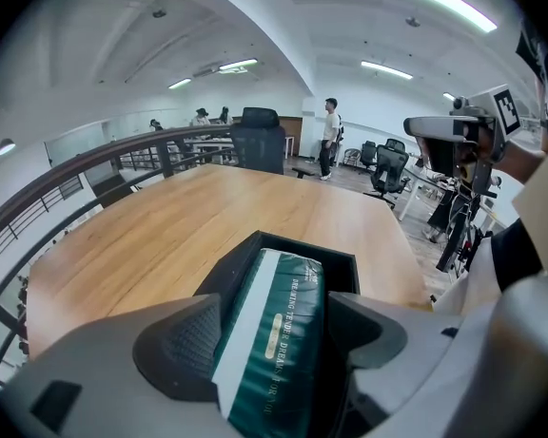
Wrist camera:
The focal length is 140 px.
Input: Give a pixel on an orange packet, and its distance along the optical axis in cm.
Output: can't see any orange packet
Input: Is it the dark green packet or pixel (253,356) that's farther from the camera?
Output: the dark green packet
